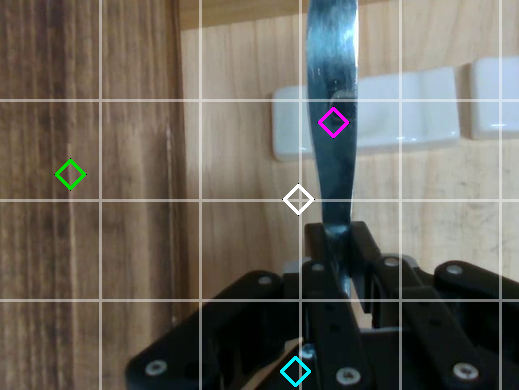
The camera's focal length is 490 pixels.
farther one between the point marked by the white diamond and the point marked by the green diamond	the point marked by the white diamond
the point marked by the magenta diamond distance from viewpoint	172 mm
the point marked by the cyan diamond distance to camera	106 mm
